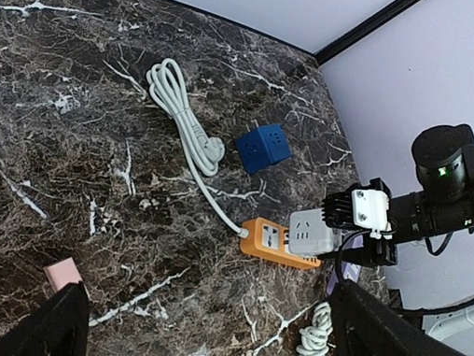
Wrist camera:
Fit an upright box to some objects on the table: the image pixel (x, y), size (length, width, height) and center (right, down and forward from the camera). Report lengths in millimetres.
- white coiled cable: [167, 84]; [273, 45, 39]; [-53, -37, 440] mm

